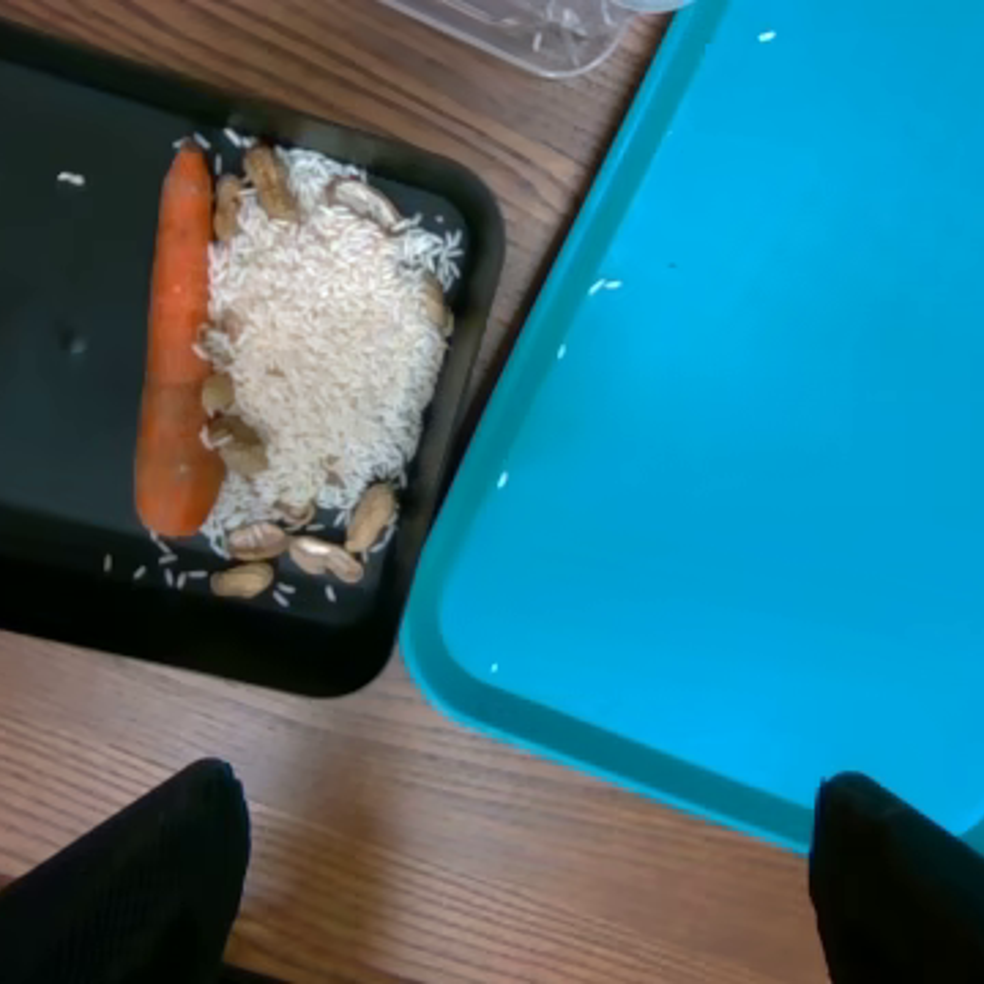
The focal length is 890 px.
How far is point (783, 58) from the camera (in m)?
0.301
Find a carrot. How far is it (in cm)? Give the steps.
Location: (181, 468)
Endpoints: (179, 151), (179, 534)
Size in the image = 534 - 151 = 383 px
Physical size: about 12.5 cm
Depth = focal length * physical size / size in the image = 890 * 12.5 / 383 = 29.0 cm
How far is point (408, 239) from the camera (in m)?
0.303
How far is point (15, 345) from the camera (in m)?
0.304
